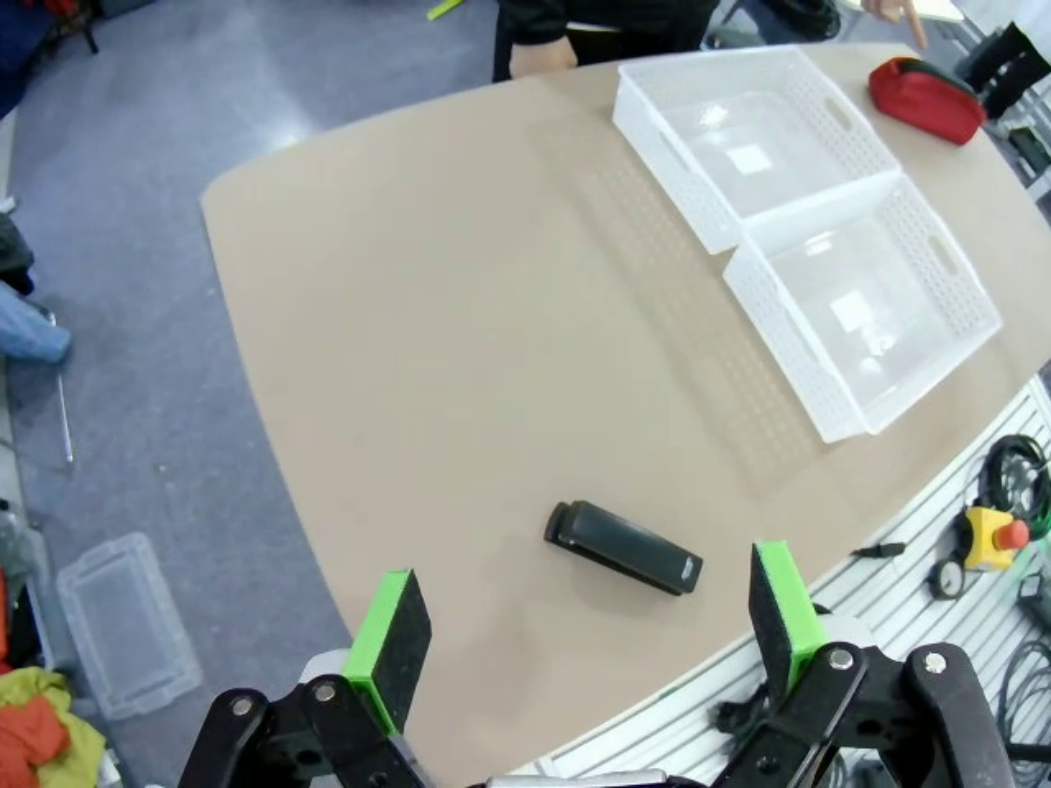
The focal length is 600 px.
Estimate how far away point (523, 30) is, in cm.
66.2
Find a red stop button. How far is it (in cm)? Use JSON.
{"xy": [992, 529], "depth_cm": 60.5}
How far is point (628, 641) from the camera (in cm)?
43.6
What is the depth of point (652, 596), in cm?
45.0
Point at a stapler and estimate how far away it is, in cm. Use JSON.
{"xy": [624, 549], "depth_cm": 41.5}
